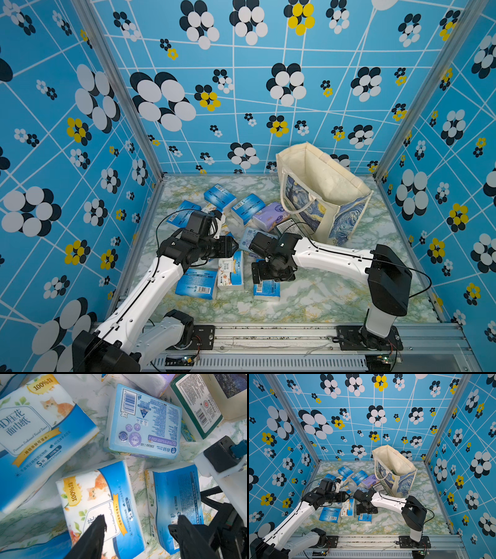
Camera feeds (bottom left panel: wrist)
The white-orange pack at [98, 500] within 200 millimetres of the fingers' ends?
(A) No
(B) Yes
B
